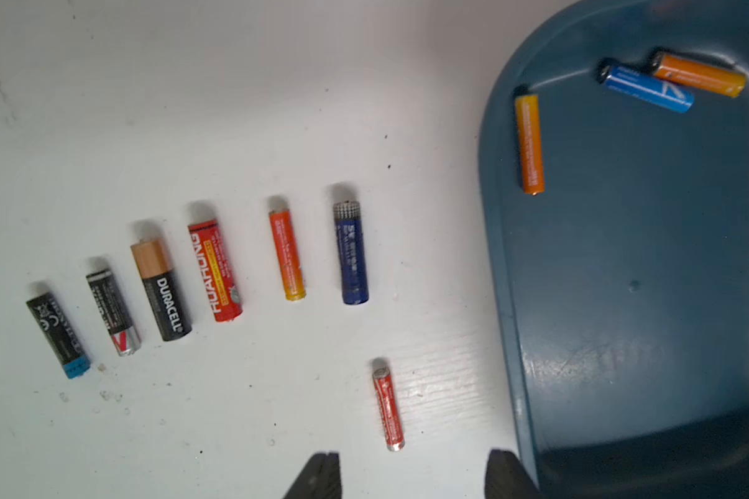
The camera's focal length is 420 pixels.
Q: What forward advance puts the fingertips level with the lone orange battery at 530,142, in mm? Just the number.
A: 128
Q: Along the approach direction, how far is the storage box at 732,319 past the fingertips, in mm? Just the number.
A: 118
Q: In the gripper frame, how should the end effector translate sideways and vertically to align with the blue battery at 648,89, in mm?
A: right: 105, up: 58
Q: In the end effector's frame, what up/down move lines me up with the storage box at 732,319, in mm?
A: down: 50
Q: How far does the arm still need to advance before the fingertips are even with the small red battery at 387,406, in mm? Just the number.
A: 98
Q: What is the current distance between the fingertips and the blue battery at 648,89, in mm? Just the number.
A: 181
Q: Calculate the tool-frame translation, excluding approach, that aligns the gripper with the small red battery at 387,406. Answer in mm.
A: left: 16, down: 88
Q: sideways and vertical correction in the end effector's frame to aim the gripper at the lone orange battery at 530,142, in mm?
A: right: 52, up: 37
